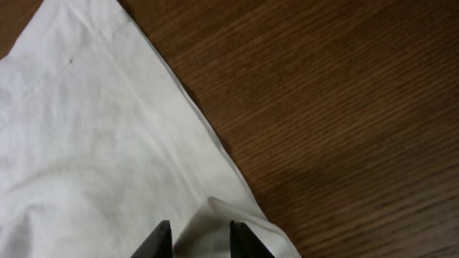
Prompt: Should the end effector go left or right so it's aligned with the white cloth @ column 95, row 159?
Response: left

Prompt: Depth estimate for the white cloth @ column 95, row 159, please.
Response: 15.5 centimetres

